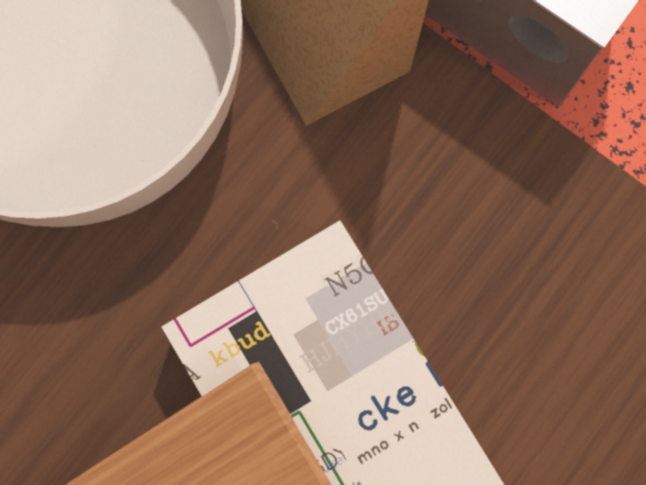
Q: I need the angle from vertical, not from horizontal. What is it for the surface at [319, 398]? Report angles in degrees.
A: 90°
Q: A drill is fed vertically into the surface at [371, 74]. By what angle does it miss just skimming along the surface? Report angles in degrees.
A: 0°
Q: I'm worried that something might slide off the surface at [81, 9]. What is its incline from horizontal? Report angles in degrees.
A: 0°
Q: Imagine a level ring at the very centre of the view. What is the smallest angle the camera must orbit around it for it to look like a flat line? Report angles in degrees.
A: 80°
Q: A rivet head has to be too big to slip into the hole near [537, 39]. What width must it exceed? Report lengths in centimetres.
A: 2.2 cm
